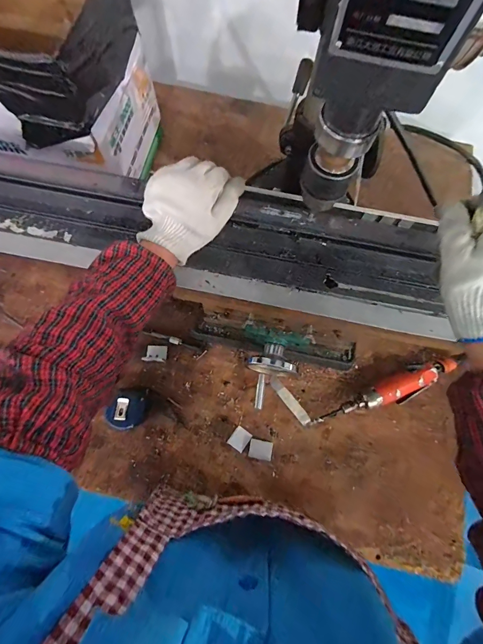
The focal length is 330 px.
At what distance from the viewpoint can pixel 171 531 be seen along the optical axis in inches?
10.25

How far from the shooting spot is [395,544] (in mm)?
530

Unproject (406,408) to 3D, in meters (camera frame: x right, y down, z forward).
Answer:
(0.311, 0.164, 0.618)

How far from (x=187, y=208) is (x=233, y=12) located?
0.638 metres

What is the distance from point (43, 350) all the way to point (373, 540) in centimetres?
56.9

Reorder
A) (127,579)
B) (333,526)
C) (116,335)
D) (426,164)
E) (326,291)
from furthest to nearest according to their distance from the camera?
(426,164)
(333,526)
(326,291)
(116,335)
(127,579)

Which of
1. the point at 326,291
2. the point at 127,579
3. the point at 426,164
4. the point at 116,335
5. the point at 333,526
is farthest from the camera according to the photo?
the point at 426,164

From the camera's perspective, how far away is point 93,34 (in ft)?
1.485

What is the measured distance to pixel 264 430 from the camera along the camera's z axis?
58.4 centimetres

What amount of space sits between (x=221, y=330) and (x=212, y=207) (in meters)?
0.260

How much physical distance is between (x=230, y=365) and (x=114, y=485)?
0.281 m

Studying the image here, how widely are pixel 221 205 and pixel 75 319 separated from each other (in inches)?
8.28

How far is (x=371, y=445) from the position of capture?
569 mm

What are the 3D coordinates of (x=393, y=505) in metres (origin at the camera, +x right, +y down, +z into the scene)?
(0.251, 0.303, 0.541)

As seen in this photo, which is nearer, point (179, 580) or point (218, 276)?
point (179, 580)

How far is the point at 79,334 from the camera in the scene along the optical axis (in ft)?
1.003

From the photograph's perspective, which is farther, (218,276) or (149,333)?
(149,333)

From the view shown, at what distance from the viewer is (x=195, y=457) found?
1.852ft

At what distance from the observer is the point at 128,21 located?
0.521 m

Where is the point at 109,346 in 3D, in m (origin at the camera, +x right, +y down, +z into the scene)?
(-0.131, 0.025, 0.326)

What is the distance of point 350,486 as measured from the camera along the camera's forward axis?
1.804 ft

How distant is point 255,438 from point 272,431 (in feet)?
0.109

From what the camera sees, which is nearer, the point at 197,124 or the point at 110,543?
the point at 110,543
